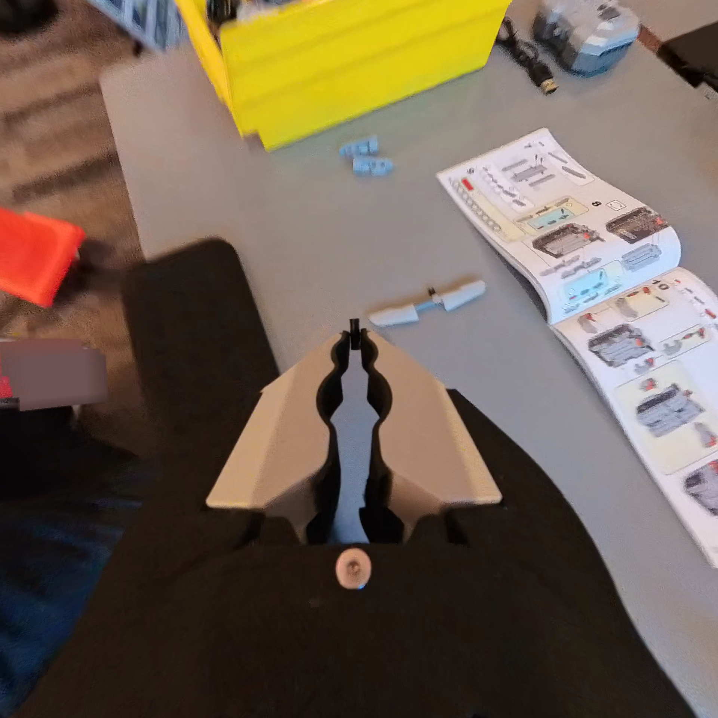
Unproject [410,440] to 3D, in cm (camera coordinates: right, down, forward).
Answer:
(1.3, 2.1, 7.9)

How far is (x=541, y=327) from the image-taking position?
24.4cm

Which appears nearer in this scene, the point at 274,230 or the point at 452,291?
the point at 452,291

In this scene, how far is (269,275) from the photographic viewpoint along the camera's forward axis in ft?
0.886

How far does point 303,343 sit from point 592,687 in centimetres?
23.1

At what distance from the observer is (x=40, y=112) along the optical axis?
55.24 inches

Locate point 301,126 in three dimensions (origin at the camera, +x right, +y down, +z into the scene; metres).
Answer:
(-0.058, -0.235, 0.304)

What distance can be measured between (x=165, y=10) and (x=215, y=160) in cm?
125.1

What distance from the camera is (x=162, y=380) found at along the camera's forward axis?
0.730ft

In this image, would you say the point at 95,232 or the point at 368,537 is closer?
the point at 368,537

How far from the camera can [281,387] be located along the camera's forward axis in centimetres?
9.7

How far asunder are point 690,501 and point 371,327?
248 mm

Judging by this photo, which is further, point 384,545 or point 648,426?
point 648,426

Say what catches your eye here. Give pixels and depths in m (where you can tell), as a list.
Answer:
- small black pin (353, 337)
- short axle (427, 303): 0.249 m
- red bin (35, 256): 0.997 m
- yellow bin (349, 70): 0.275 m
- cable (536, 69)
- grey table (311, 241): 0.279 m

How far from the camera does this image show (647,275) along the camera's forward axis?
246 millimetres

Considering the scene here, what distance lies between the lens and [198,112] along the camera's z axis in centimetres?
33.7

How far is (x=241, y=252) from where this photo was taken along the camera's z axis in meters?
0.279

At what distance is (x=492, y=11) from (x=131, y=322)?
43.0 centimetres
